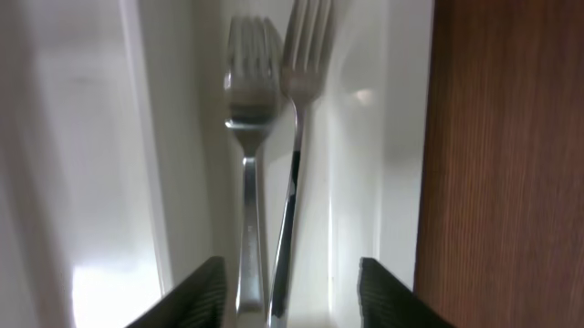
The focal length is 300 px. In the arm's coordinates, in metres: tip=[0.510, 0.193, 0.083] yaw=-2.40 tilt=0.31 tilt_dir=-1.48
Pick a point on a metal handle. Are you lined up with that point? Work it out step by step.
Metal handle: at (250, 286)
Spot straight below the gripper: (262, 192)
Gap right in the image ≈ -0.008 m
Gap up in the image ≈ -0.063 m
Image right, in the arm's axes = (cos(yaw), sin(yaw)) = (cos(-2.40), sin(-2.40)) = (-0.737, -0.675)
Image up, in the arm's axes = (-sin(yaw), cos(yaw)) = (0.675, -0.737)
Move = gap right × image right + gap up × image up = -0.008 × (-0.737, -0.675) + (-0.063) × (0.675, -0.737) = (-0.037, 0.052) m
New position = tip + move = (0.510, 0.193) + (-0.037, 0.052) = (0.473, 0.245) m
Distance to move = √((-0.037)² + 0.052²) = 0.064 m
Lined up (within 0.02 m)? 0.064 ≥ 0.02, so no
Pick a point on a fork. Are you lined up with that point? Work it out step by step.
Fork: at (308, 35)
Spot straight below the gripper: (262, 192)
Gap right in the image ≈ 0.027 m
Gap up in the image ≈ 0.092 m
Image right, in the arm's axes = (cos(yaw), sin(yaw)) = (cos(-2.40), sin(-2.40)) = (-0.737, -0.675)
Image up, in the arm's axes = (-sin(yaw), cos(yaw)) = (0.675, -0.737)
Move = gap right × image right + gap up × image up = 0.027 × (-0.737, -0.675) + 0.092 × (0.675, -0.737) = (0.042, -0.086) m
New position = tip + move = (0.510, 0.193) + (0.042, -0.086) = (0.552, 0.107) m
Distance to move = √(0.042² + (-0.086)²) = 0.096 m
Lined up (within 0.02 m)? 0.096 ≥ 0.02, so no
